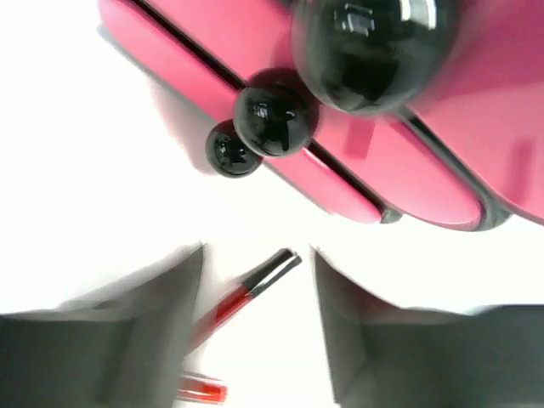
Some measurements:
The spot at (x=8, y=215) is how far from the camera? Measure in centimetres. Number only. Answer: 17.0
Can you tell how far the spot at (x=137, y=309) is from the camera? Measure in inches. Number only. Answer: 2.8
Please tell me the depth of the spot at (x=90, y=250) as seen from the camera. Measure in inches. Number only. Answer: 7.2
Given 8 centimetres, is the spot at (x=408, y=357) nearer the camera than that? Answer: yes
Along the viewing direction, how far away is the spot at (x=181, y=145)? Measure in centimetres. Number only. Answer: 19.6
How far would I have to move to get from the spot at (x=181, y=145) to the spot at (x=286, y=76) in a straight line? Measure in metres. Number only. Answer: 0.102
